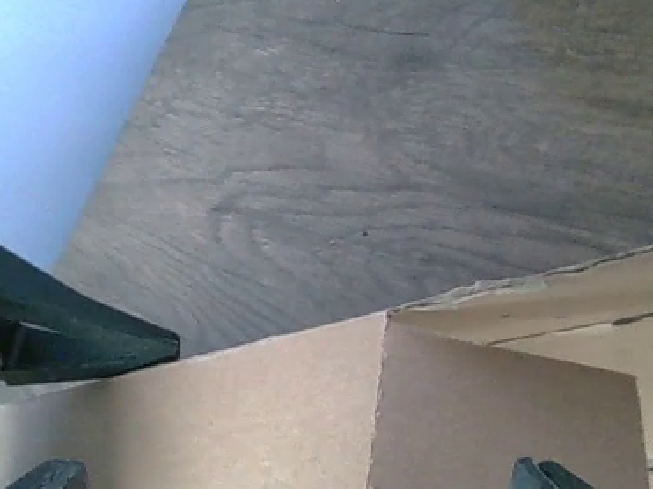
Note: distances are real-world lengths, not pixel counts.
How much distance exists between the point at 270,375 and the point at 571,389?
0.235ft

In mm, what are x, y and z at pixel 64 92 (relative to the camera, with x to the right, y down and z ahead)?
(-273, -158, 700)

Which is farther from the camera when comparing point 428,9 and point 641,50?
point 428,9

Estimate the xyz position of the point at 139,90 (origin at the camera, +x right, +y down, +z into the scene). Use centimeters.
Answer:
(-20.8, -17.1, 75.6)

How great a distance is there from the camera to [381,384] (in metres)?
0.147

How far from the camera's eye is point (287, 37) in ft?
1.818

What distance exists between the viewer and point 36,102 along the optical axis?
0.684 meters

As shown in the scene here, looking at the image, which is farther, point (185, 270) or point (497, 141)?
point (185, 270)

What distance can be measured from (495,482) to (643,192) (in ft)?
0.733

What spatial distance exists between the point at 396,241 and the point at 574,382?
0.244m

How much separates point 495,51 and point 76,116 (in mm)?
475

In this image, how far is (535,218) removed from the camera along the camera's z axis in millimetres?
353

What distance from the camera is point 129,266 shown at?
58.3 centimetres

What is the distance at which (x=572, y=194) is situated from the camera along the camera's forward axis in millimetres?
345

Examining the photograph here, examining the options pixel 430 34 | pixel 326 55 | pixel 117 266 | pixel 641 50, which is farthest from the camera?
pixel 117 266

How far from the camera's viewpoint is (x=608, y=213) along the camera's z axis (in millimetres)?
331

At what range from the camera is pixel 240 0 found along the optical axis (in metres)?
0.624

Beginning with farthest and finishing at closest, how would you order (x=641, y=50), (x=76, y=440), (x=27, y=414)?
(x=641, y=50)
(x=27, y=414)
(x=76, y=440)

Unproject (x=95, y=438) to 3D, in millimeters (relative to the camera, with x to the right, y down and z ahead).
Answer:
(-69, 59, 202)

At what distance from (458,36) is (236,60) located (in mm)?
226

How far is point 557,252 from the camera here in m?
0.340

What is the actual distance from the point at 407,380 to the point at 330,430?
20 mm

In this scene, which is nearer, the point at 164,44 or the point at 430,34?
the point at 430,34
